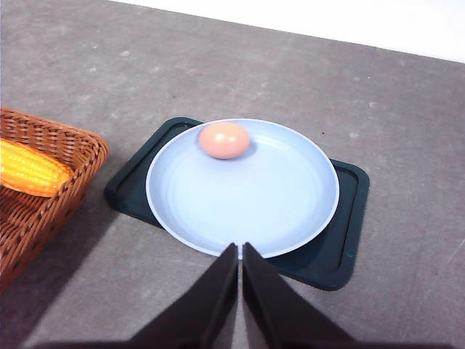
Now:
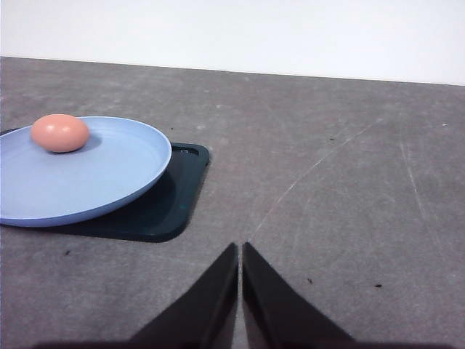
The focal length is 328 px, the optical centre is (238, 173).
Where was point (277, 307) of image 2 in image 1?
on the gripper
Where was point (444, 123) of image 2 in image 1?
out of view
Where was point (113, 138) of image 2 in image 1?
[271, 145]
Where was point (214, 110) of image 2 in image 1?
[367, 111]
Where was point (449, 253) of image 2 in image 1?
out of view
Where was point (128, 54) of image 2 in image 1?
[271, 18]
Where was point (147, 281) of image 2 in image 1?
hidden
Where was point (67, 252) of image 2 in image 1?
hidden
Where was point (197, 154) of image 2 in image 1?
[356, 179]
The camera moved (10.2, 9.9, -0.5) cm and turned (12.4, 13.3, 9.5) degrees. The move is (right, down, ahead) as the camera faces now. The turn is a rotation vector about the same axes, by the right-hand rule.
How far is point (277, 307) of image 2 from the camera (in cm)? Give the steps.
Same point in image 1: it moves with the camera, so can't triangulate
Depth by eye ≈ 7.8 cm
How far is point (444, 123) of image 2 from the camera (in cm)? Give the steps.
Same point in image 1: out of view, so can't triangulate
Depth by eye ≈ 52.2 cm
